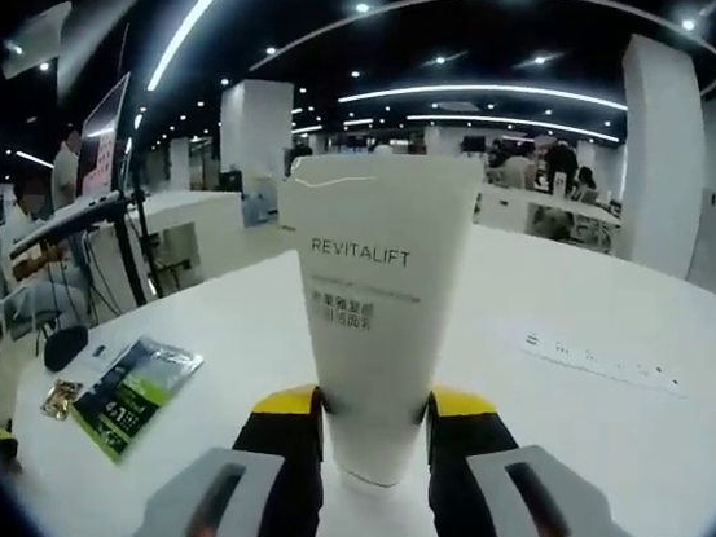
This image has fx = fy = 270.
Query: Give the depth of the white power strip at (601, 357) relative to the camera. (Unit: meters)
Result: About 0.22 m
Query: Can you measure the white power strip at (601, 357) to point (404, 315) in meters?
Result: About 0.32 m
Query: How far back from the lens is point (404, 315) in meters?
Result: About 0.08 m
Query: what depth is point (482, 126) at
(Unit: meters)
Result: About 4.12 m
